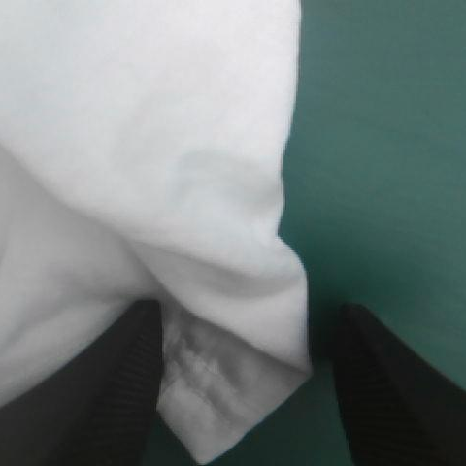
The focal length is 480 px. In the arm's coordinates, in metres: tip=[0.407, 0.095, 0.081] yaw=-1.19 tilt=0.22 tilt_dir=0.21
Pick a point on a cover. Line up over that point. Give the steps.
Cover: at (166, 126)
Going straight down, the gripper lands at: (248, 336)
Gap right in the picture ≈ -0.020 m
Gap up in the picture ≈ 0.052 m
Picture right, in the arm's axes = (cos(yaw), sin(yaw)) = (cos(-1.19), sin(-1.19)) = (0.372, -0.928)
Picture up, in the arm's axes = (-sin(yaw), cos(yaw)) = (0.928, 0.372)
Move = gap right × picture right + gap up × picture up = -0.020 × (0.372, -0.928) + 0.052 × (0.928, 0.372) = (0.041, 0.038) m
New position = tip + move = (0.407, 0.095) + (0.041, 0.038) = (0.448, 0.133) m
Distance to move = √(0.041² + 0.038²) = 0.056 m
Lined up before moving (within 0.02 m)? 0.056 ≥ 0.02, so no
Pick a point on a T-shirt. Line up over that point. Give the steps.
T-shirt: at (225, 389)
Going straight down, the gripper lands at: (248, 336)
Gap right in the picture ≈ -0.006 m
Gap up in the picture ≈ -0.014 m
Picture right, in the arm's axes = (cos(yaw), sin(yaw)) = (cos(-1.19), sin(-1.19)) = (0.372, -0.928)
Picture up, in the arm's axes = (-sin(yaw), cos(yaw)) = (0.928, 0.372)
Move = gap right × picture right + gap up × picture up = -0.006 × (0.372, -0.928) + (-0.014) × (0.928, 0.372) = (-0.015, 0.000) m
New position = tip + move = (0.407, 0.095) + (-0.015, 0.000) = (0.392, 0.095) m
Distance to move = √((-0.015)² + 0.000²) = 0.015 m
Lined up before moving (within 0.02 m)? 0.015 < 0.02, so yes
